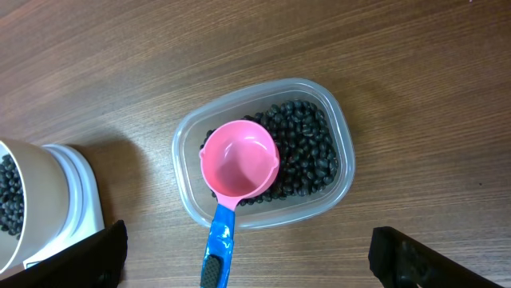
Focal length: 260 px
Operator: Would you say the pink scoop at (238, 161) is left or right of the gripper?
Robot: left
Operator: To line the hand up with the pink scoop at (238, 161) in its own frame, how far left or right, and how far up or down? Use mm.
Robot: left 16 mm and down 56 mm
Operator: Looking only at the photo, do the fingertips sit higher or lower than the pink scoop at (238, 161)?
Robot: lower
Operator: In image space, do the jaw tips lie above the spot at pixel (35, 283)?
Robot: yes
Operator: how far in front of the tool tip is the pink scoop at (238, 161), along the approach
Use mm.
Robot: approx. 162 mm
